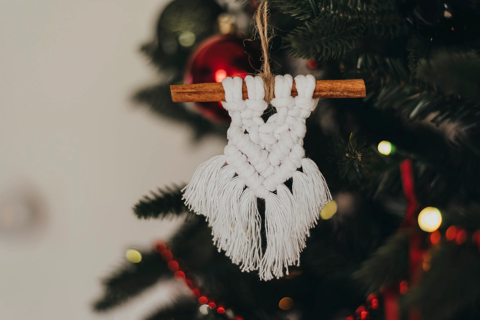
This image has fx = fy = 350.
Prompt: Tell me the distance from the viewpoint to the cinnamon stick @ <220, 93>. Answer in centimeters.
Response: 15.9 cm.

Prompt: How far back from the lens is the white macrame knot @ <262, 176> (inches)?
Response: 6.5 in.

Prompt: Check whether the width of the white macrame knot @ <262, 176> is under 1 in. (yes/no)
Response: No.

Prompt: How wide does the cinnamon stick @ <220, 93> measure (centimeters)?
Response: 0.7 cm.

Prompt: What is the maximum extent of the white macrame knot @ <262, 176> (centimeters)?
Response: 9.5 cm.

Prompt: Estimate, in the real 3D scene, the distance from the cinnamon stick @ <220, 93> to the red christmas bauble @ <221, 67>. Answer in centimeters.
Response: 2.1 cm.

